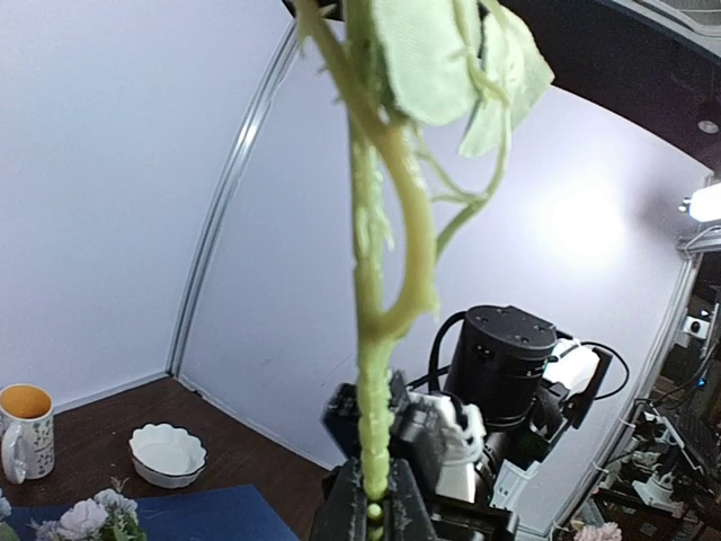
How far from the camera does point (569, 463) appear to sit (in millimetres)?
647

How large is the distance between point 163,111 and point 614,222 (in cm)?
88.0

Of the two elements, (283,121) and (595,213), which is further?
(283,121)

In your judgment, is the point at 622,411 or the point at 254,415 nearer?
the point at 622,411

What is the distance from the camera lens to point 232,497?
1.779 ft

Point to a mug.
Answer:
[25, 429]

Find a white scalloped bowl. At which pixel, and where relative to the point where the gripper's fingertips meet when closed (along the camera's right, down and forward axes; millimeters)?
(167, 454), offset (-357, 250, 461)

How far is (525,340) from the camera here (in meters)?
0.20

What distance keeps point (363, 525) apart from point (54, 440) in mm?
683

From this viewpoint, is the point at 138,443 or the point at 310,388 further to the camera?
the point at 310,388

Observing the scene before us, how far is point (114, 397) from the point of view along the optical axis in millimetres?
645

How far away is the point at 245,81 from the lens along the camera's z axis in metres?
0.75

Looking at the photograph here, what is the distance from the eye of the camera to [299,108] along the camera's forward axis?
31.70 inches

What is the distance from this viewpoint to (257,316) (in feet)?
2.75

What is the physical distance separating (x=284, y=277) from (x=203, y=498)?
1.590 ft

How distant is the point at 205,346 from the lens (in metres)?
0.88

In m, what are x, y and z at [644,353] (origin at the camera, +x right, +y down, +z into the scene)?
(0.549, 0.142, 0.611)

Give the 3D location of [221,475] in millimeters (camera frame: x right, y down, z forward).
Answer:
(-268, 347, 589)

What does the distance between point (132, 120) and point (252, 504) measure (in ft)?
2.25
